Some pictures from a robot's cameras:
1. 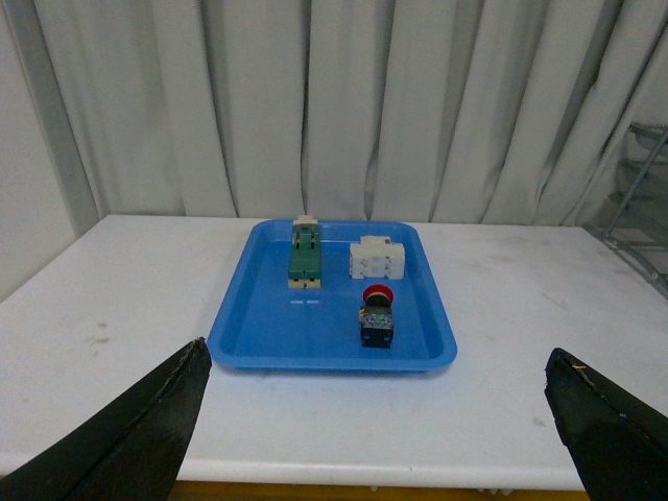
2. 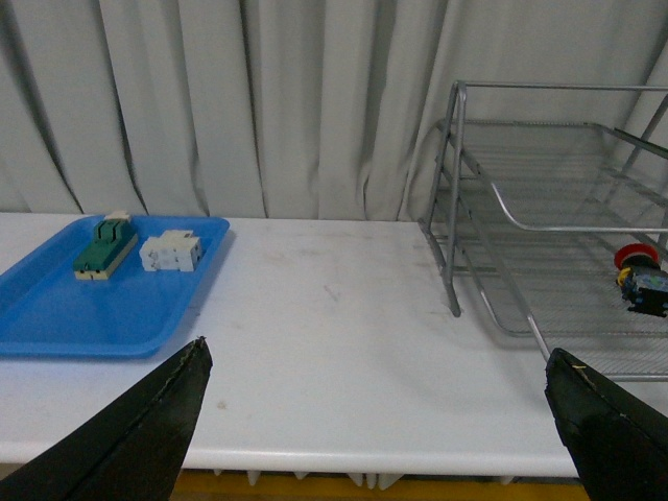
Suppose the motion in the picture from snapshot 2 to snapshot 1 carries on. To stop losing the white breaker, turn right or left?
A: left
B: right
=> B
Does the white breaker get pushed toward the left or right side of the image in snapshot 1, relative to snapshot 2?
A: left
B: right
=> B
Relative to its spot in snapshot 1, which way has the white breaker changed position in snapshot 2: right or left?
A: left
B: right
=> A
